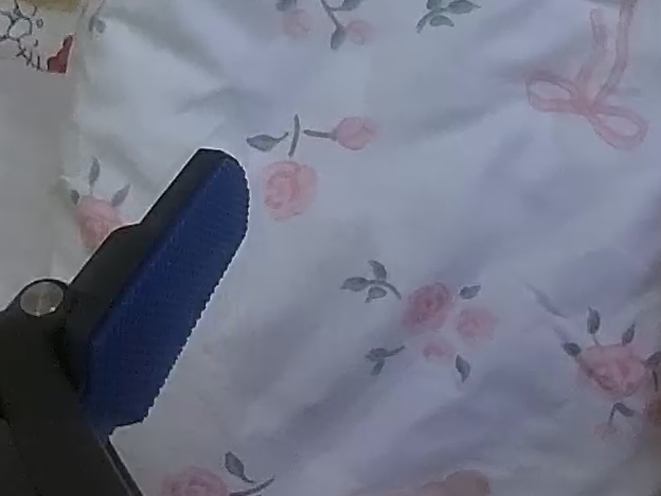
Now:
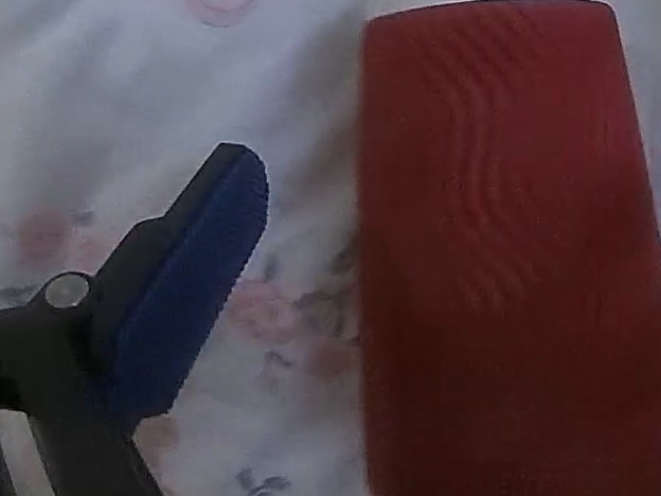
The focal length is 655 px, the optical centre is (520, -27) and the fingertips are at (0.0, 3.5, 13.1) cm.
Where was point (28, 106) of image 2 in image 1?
[440, 190]
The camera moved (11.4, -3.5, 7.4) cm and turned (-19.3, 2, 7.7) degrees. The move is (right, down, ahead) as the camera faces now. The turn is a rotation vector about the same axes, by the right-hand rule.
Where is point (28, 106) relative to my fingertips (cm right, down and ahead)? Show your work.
In image 1: (440, 190)
Lens distortion: too large to triangulate
Estimated depth ≈ 14.8 cm
Right of the camera ≈ -14.4 cm
Down from the camera ≈ 3.9 cm
From the fingertips = (right, down, depth) − fingertips = (-14.4, 3.9, 14.8) − (0.0, 3.5, 13.1) = (-14.4, 0.4, 1.7) cm
Between the fingers? no
